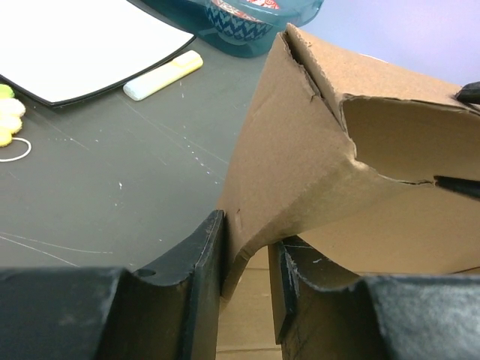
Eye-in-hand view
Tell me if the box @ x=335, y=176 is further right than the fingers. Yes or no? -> yes
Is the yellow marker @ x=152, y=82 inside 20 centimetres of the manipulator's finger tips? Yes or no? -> no
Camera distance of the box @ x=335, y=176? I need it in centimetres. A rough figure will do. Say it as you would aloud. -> seven centimetres
